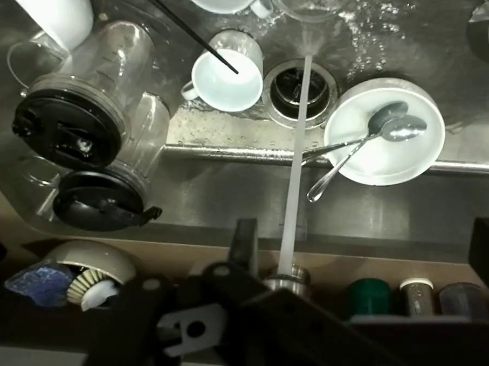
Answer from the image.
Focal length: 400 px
Q1. A curtain drawn across the picture starting from the right side would cover which first, the cup seen at column 228, row 90 or the handle seen at column 317, row 189?
A1. the handle

Q2. Would a person facing the camera see the handle seen at column 317, row 189 to the right of the cup seen at column 228, row 90?
A2. no

Q3. If the photo were flipped horizontally, which side would the white bowl seen at column 387, row 163 be on, right or left?
A3. left

